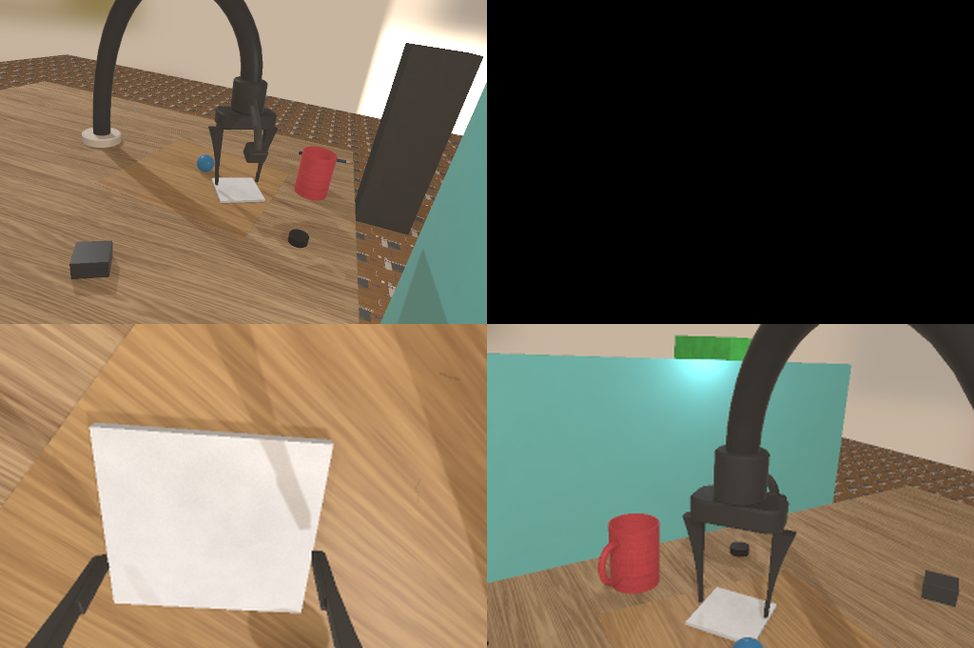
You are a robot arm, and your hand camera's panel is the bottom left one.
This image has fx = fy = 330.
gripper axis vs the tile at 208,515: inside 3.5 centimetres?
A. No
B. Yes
B

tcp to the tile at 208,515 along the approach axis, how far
10 millimetres

